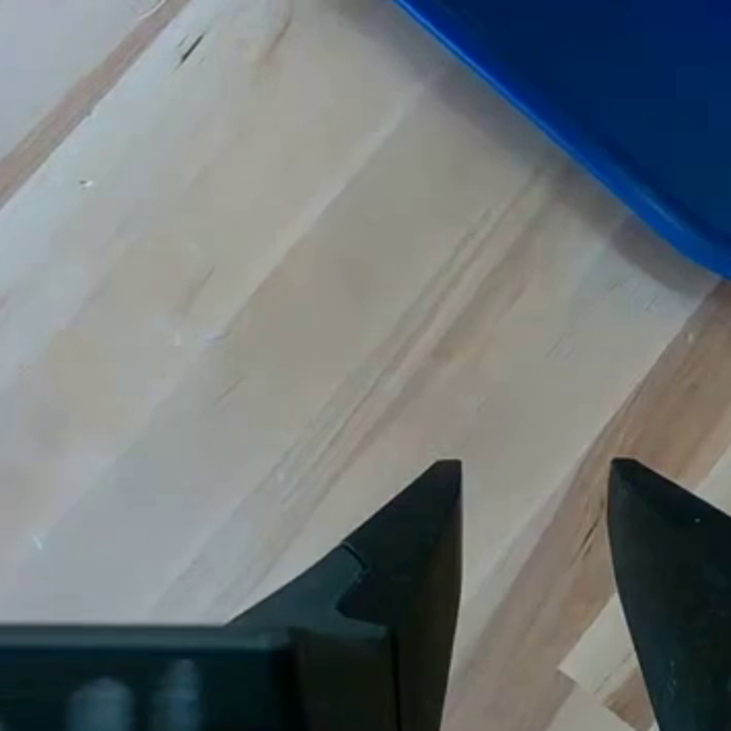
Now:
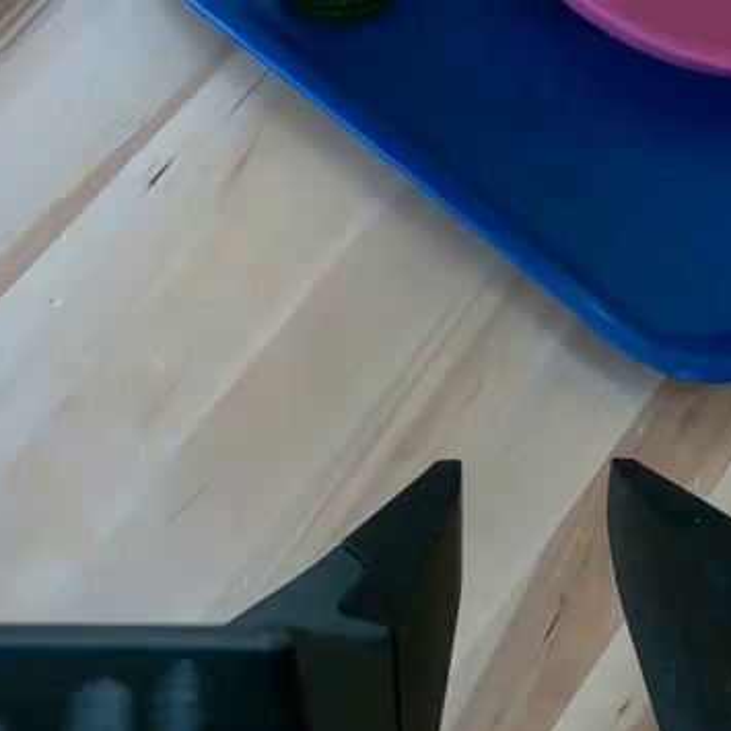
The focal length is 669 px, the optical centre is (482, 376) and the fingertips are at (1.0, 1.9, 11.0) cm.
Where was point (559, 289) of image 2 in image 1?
[612, 181]
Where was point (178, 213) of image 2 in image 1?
[212, 89]
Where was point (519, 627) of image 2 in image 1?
[556, 533]
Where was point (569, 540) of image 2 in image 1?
[610, 448]
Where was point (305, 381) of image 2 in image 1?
[344, 274]
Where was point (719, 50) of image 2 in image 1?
out of view
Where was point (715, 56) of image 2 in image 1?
out of view
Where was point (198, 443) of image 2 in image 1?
[235, 334]
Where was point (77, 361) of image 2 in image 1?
[109, 246]
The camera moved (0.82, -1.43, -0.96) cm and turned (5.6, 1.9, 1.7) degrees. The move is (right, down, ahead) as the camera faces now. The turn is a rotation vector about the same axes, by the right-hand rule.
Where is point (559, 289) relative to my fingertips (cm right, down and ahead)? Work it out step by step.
Match in image 1: (612, 181)
Lens distortion: small
Without the rotation = (612, 181) rotated by (-5.6, -1.9, -1.7) degrees = (582, 248)
Shift in y = 248 - 289 = -41 px
Pixels from centre = 248 - 376 = -128 px
Depth = (focal length * move down - pixels from centre * move ahead) / shift = (669 * (-1.43) - (-128) * (-0.96)) / (-41) = (-956.67 - 122.88) / (-41) = -1079.55 / (-41) = 26.3 cm
Right of the camera = (x - centre x) * depth / focal length = (559 - 482) * 26.3 / 669 = 3.0 cm
Down from the camera = (y - centre y) * depth / focal length = (289 - 376) * 26.3 / 669 = -3.4 cm
Offset = (right, down, depth) - fingertips = (3.0, -3.4, 26.3) - (1.0, 1.9, 11.0) = (2.0, -5.3, 15.3) cm
Would closing now pinch that exact spot? no
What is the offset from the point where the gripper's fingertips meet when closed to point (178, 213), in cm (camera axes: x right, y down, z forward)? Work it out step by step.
Match in image 1: (212, 89)
Lens distortion: small
Without the rotation = (212, 89) rotated by (-5.6, -1.9, -1.7) degrees = (189, 168)
Shift in y = 168 - 213 = -45 px
Pixels from centre = 168 - 376 = -208 px
Depth = (focal length * move down - pixels from centre * move ahead) / shift = (669 * (-1.43) - (-208) * (-0.96)) / (-45) = (-956.67 - 199.68) / (-45) = -1156.35 / (-45) = 25.7 cm
Right of the camera = (x - centre x) * depth / focal length = (178 - 482) * 25.7 / 669 = -11.7 cm
Down from the camera = (y - centre y) * depth / focal length = (213 - 376) * 25.7 / 669 = -6.3 cm
Offset = (right, down, depth) - fingertips = (-11.7, -6.3, 25.7) - (1.0, 1.9, 11.0) = (-12.7, -8.2, 14.7) cm
Would closing now pinch that exact spot? no
